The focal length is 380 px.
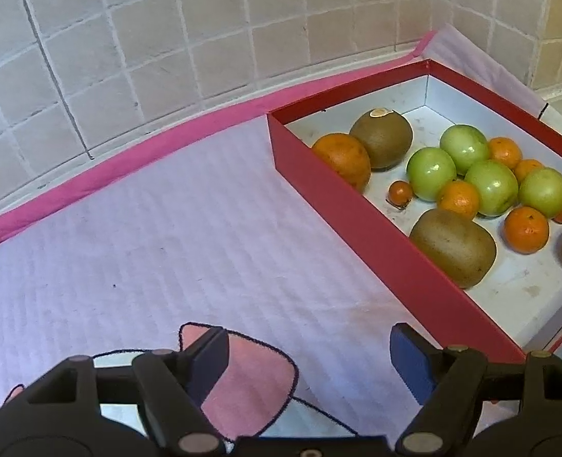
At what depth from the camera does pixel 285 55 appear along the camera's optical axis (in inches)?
17.95

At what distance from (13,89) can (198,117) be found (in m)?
0.22

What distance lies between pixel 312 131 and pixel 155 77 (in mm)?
192

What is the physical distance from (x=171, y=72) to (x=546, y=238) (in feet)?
1.38

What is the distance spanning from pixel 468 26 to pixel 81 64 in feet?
1.64

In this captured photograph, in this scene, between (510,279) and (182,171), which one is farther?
(182,171)

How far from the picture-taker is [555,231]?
0.29m

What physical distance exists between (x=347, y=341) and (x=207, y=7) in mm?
367

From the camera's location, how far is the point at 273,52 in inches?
17.47

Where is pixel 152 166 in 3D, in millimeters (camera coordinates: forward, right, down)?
(417, -146, -71)

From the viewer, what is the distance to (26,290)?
12.84 inches

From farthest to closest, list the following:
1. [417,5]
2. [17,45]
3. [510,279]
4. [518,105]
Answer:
[417,5] > [518,105] > [17,45] > [510,279]

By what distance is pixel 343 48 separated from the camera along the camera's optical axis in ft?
1.58

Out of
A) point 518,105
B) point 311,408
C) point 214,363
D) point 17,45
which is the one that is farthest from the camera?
point 518,105

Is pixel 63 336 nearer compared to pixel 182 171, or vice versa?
pixel 63 336

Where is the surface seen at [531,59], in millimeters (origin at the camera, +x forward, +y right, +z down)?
(375, 310, -218)

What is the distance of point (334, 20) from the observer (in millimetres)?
448

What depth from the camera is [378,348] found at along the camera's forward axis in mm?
253

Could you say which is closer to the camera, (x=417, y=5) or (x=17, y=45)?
(x=17, y=45)

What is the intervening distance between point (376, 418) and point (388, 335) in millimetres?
61

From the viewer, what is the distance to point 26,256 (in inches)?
13.96

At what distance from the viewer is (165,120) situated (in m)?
0.44

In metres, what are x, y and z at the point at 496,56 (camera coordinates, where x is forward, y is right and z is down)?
(0.428, 0.288, -0.240)
